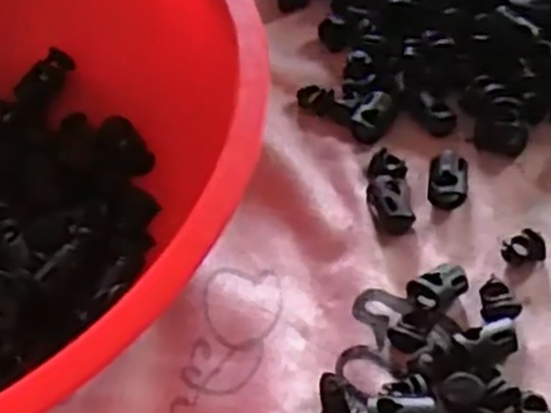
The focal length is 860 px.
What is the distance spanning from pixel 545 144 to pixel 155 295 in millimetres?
179

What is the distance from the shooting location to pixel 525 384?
0.889ft

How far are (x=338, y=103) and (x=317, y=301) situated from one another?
91 millimetres

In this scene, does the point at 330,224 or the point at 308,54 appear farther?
the point at 308,54

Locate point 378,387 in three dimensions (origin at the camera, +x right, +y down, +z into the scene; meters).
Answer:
(0.033, 0.057, 0.274)

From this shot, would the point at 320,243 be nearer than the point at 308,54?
Yes

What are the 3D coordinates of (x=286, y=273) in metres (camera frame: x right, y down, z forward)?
(0.004, 0.023, 0.301)

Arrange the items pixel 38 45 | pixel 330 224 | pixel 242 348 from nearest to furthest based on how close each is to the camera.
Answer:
pixel 242 348 < pixel 330 224 < pixel 38 45

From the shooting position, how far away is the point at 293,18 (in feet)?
1.284

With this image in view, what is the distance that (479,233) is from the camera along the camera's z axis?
0.308m

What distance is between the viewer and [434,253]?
30.4 centimetres

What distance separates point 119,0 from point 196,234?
0.143 metres

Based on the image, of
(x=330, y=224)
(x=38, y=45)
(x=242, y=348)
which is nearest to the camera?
(x=242, y=348)

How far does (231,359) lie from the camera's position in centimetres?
28.0

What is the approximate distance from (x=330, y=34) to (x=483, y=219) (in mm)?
113

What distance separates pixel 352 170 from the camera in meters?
0.325

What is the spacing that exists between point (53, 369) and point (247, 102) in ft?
0.312

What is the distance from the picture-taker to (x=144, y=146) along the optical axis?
0.325 metres

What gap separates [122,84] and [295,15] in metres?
0.096

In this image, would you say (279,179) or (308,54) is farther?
(308,54)

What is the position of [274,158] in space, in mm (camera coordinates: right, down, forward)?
(0, -19, 330)

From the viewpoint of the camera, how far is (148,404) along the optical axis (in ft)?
0.907

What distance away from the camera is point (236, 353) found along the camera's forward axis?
28.1 centimetres
